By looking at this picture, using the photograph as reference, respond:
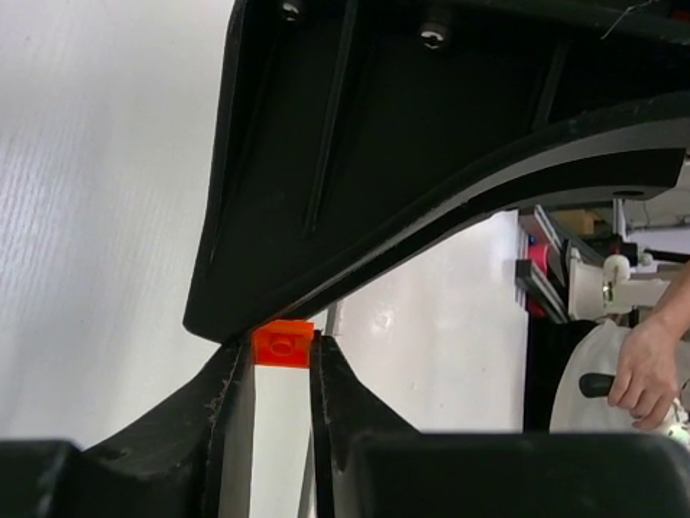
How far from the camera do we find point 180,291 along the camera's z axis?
12.12 inches

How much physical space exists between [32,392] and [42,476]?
232mm

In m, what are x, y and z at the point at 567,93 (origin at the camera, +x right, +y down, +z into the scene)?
(0.041, -0.030, 0.107)

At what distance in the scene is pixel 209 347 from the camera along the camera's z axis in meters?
0.33

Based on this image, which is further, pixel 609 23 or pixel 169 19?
pixel 169 19

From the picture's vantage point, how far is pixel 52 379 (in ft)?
0.79

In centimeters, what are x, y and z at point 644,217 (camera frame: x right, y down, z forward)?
(172.8, -23.5, 338.2)

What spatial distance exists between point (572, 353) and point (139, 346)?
34.84 inches

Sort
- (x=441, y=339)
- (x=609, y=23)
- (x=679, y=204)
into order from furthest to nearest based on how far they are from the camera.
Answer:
(x=679, y=204), (x=441, y=339), (x=609, y=23)

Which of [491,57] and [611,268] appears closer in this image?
[491,57]

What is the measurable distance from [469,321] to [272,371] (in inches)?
15.55

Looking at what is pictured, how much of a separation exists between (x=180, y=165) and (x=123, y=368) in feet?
0.38

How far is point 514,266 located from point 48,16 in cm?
79.1

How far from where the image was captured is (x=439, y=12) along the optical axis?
0.10m

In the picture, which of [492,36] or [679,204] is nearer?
[492,36]

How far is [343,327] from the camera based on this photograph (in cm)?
45.1

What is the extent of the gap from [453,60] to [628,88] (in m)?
0.03

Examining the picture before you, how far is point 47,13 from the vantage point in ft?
0.81

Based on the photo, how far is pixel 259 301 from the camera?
120 mm

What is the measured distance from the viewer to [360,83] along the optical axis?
11.5 cm

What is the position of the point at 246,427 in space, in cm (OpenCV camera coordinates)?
(-2.0, 3.4, 11.1)

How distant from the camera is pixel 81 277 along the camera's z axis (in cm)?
25.5

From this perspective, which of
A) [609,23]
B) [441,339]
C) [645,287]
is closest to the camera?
[609,23]
